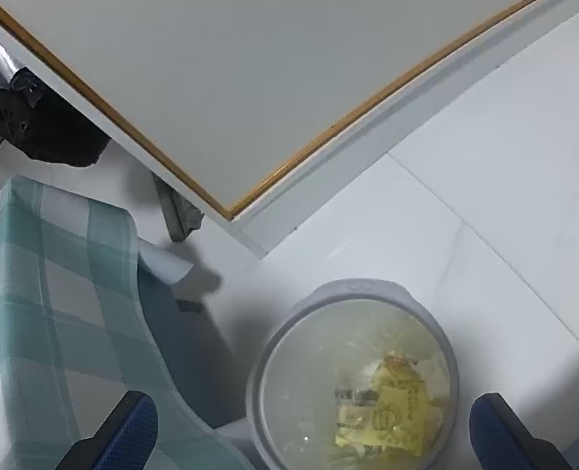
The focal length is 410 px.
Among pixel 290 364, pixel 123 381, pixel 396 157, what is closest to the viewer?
pixel 123 381

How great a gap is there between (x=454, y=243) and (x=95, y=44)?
557mm

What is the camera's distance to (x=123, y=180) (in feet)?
3.565

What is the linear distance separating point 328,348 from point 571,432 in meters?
0.351

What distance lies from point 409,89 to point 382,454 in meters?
0.542

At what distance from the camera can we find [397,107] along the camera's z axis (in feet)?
2.149

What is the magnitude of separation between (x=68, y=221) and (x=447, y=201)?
1.838 feet

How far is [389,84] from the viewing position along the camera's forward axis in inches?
24.19

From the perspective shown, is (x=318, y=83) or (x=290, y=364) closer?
(x=290, y=364)

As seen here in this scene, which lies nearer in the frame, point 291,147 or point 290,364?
point 290,364

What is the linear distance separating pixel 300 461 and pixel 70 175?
128.2 centimetres

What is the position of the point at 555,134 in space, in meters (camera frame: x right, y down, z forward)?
(0.453, -0.188, 0.592)

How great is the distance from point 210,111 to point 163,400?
1.151ft

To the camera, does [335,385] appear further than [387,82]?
No

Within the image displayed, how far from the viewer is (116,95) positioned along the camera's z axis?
1.414 feet

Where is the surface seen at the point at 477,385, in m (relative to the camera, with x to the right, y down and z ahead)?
(0.255, 0.201, 0.492)

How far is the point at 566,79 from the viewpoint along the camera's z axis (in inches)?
24.61

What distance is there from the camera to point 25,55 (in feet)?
1.116

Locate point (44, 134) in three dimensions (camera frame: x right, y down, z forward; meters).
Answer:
(-0.370, -0.161, 0.533)

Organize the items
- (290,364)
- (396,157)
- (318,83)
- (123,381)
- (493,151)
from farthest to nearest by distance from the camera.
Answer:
(396,157)
(493,151)
(318,83)
(290,364)
(123,381)

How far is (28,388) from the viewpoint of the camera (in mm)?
272

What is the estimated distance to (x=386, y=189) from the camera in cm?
69.3

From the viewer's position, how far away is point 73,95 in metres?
0.402
